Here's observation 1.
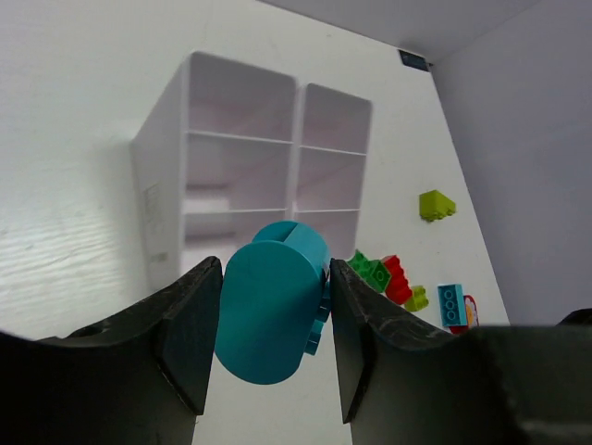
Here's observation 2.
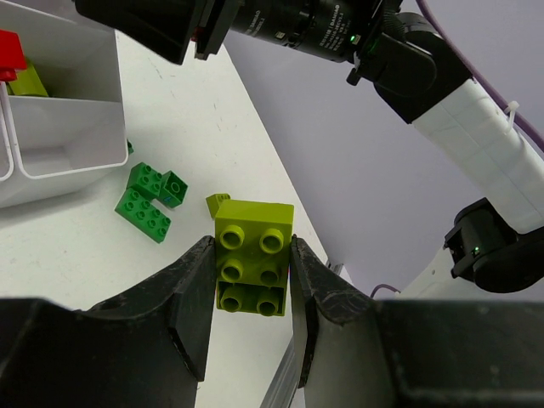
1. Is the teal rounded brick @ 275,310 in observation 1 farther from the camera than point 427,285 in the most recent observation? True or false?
false
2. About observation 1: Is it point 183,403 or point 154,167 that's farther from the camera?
point 154,167
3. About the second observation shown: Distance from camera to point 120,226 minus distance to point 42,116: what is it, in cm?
approx. 10.7 cm
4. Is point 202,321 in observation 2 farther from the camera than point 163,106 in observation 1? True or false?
false
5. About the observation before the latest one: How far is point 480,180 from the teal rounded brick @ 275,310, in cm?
approx. 78.3 cm
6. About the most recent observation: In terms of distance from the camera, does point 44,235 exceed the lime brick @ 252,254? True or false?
true
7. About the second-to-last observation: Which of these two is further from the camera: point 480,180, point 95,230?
point 480,180
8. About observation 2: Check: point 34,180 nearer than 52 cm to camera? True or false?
true
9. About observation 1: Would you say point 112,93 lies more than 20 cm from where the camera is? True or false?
true
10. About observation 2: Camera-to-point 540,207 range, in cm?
approx. 31.4 cm
